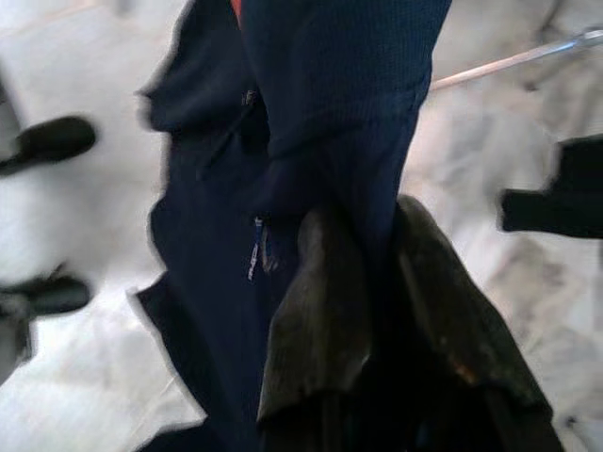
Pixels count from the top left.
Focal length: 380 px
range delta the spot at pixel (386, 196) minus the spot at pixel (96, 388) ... -645 mm
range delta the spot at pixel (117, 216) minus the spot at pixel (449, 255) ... 640 mm
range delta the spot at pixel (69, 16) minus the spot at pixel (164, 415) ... -105 mm
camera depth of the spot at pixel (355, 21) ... 74 mm
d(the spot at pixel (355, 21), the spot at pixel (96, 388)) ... 839 mm
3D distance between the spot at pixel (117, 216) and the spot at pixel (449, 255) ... 741 mm
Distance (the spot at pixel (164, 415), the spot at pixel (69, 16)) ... 778 mm
